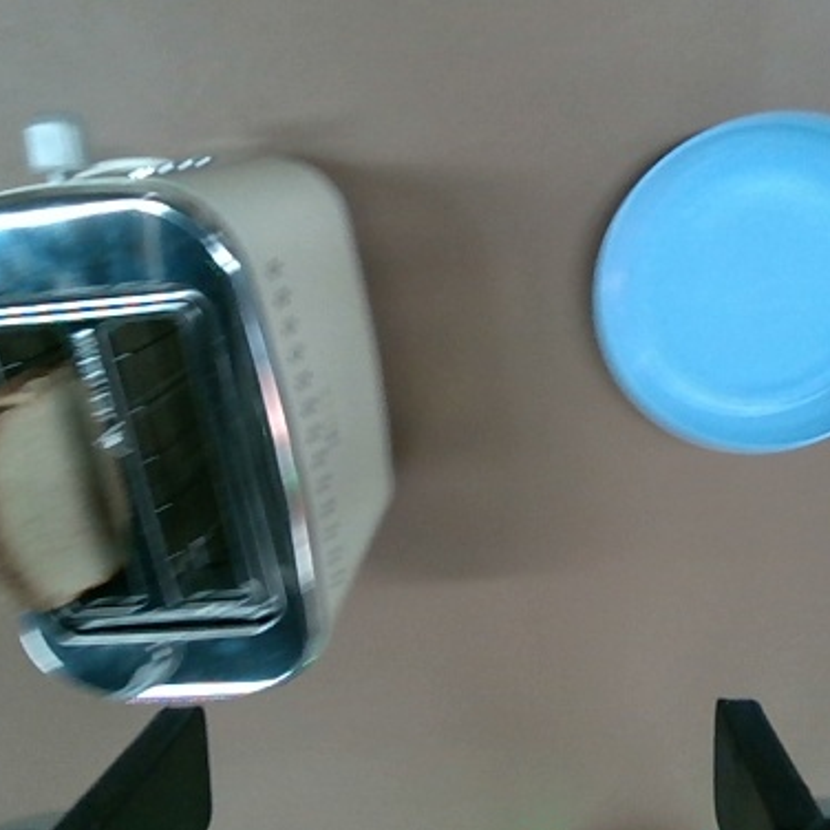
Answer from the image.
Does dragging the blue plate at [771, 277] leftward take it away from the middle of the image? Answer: no
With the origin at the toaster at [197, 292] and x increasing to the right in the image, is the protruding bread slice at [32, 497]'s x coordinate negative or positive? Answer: negative
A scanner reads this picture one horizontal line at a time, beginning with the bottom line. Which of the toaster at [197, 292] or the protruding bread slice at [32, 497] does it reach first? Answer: the protruding bread slice
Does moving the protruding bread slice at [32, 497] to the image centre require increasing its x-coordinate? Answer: yes
